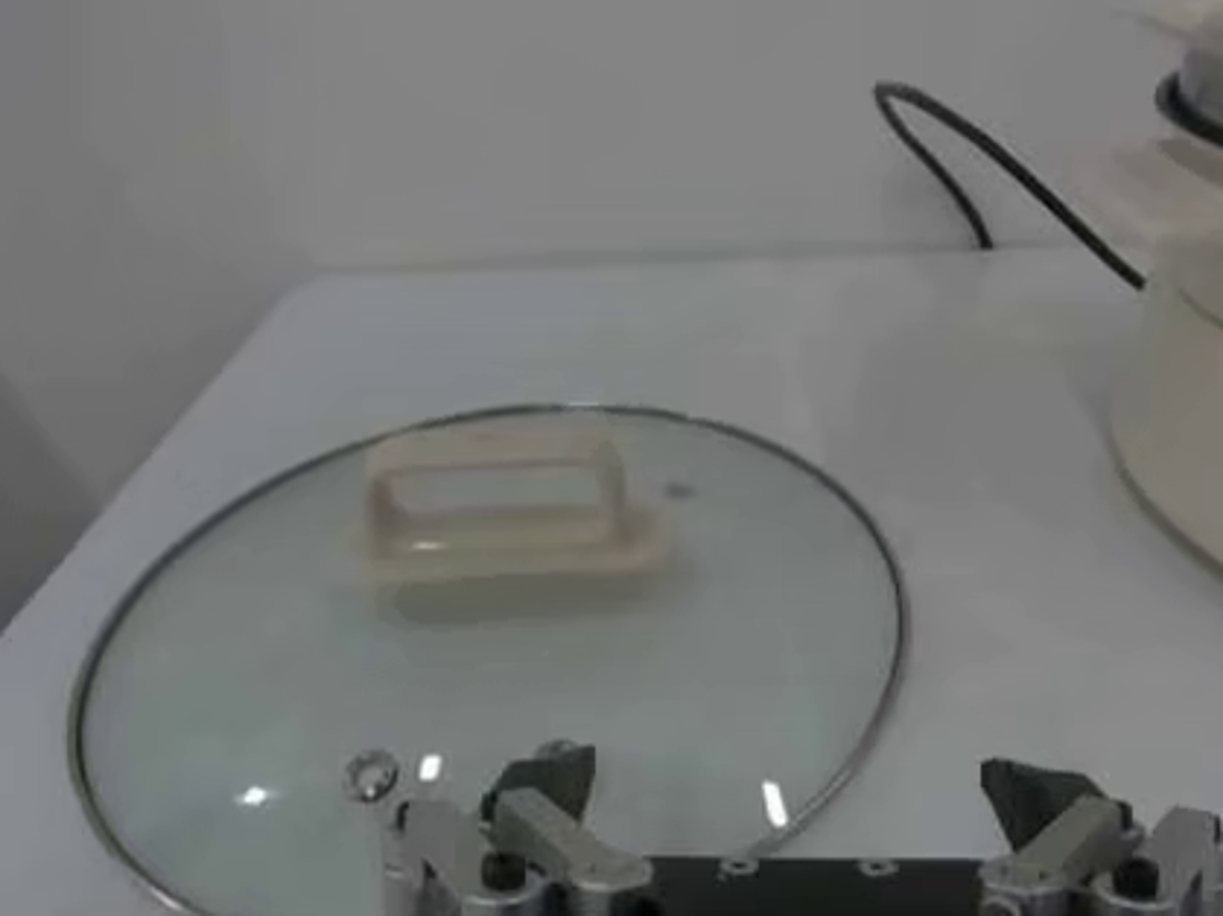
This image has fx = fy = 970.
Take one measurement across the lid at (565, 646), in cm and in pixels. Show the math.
Real span ~ 27.4 cm
Edge pixels: (77, 789), (890, 552)
Apparent span = sqrt((890 - 77)**2 + (789 - 552)**2) = 847 px
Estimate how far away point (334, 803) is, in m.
0.273
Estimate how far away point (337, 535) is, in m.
0.379
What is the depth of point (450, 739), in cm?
29.3
